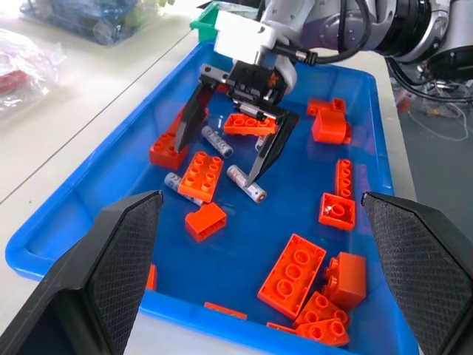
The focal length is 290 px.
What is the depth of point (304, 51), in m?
0.220
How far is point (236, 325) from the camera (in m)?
0.150
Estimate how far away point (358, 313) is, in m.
0.193
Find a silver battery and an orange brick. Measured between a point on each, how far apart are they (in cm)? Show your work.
Silver battery: pixel (235, 174), depth ≈ 28.6 cm
Orange brick: pixel (199, 181), depth ≈ 26.5 cm
Gap in the image plane ≈ 3.3 cm
Depth gap = 28.6 − 26.5 = 2.1 cm
Straight-line distance = √(gap in the image plane² + depth gap²) = √(3.3² + 2.1²) = 3.9 cm
